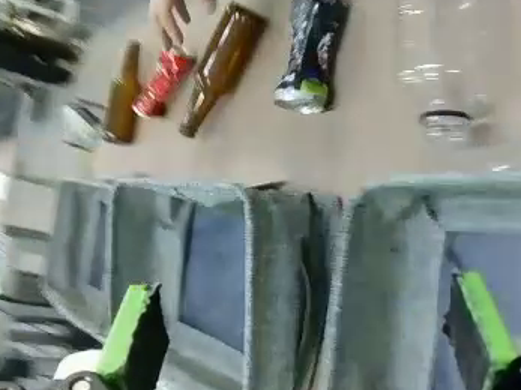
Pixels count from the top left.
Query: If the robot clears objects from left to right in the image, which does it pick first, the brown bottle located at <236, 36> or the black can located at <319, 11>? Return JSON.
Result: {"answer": "the brown bottle"}
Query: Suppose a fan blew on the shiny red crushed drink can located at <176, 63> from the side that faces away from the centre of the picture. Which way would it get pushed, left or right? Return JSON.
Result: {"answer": "right"}
